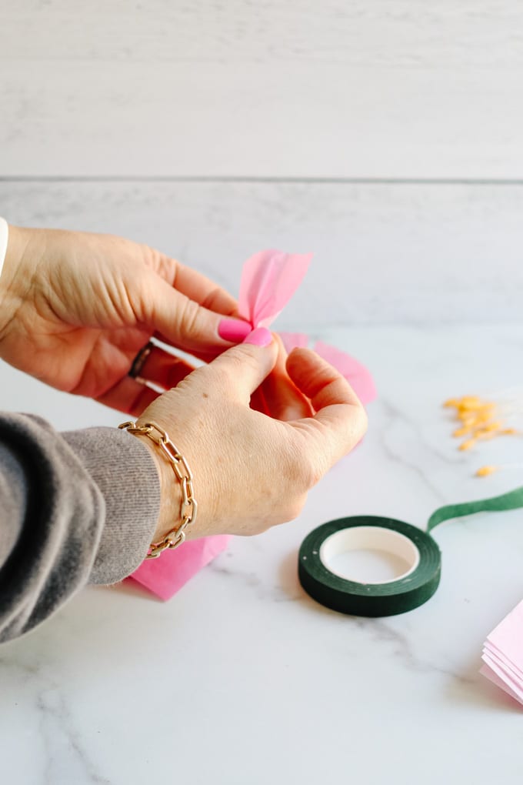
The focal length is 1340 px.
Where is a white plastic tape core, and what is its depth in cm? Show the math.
Pixel: (369, 554)
Endpoints: (320, 551), (418, 558)
Size in pixels = √((418 - 320)² + (558 - 551)²) = 98 px
Physical size ≈ 5.5 cm
Depth = focal length · physical size / size in pixels = 1340 · 5.5 / 98 = 75.2 cm
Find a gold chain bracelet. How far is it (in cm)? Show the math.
Pixel: (181, 477)
Endpoints: (154, 422), (181, 543)
Size in pixels = √((181 - 154)² + (543 - 422)²) = 124 px
Physical size ≈ 6.0 cm
Depth = focal length · physical size / size in pixels = 1340 · 6.0 / 124 = 64.8 cm
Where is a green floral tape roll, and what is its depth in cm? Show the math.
Pixel: (370, 539)
Endpoints: (299, 562), (441, 569)
Size in pixels = √((441 - 299)² + (569 - 562)²) = 142 px
Physical size ≈ 7.6 cm
Depth = focal length · physical size / size in pixels = 1340 · 7.6 / 142 = 71.7 cm
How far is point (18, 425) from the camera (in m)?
0.574
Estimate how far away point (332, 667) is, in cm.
67.1
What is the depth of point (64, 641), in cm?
69.3
